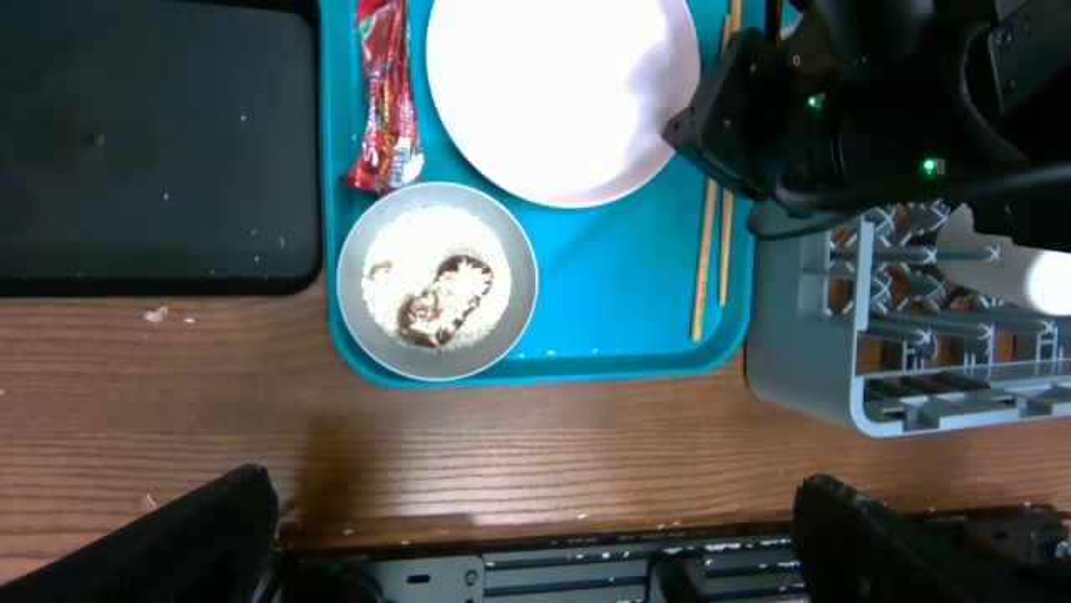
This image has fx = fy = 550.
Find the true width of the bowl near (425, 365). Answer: 12.4 cm
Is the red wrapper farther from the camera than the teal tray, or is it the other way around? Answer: The teal tray
